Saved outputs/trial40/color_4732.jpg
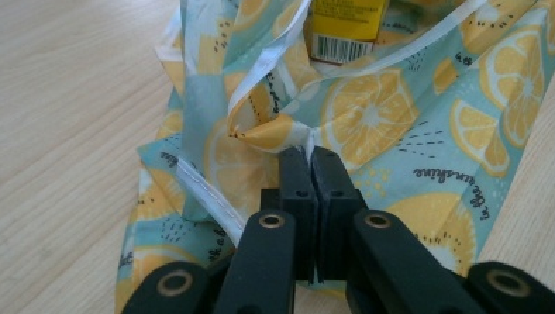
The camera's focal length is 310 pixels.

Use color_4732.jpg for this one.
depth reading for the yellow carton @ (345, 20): 18.3 centimetres
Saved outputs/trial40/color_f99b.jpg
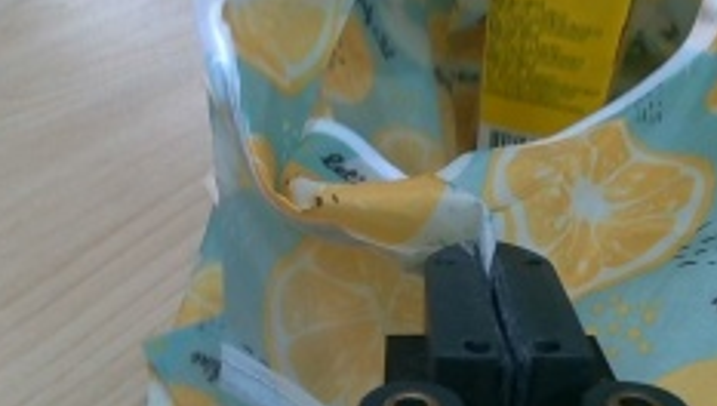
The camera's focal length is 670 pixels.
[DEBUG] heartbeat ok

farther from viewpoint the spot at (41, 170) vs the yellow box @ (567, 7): the spot at (41, 170)
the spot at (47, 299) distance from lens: 21.9 centimetres
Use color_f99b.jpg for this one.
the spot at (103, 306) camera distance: 21.7 centimetres
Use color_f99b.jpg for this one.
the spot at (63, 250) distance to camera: 23.4 centimetres
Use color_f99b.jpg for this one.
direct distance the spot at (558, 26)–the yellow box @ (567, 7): 0.6 centimetres
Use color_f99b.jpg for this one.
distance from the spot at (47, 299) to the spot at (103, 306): 1.9 centimetres
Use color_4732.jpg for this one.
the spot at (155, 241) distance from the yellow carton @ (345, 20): 15.9 centimetres
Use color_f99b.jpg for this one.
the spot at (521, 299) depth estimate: 9.0 centimetres
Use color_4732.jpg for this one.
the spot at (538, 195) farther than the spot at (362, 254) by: 9.0 centimetres
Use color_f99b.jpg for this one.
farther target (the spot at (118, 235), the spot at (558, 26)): the spot at (118, 235)
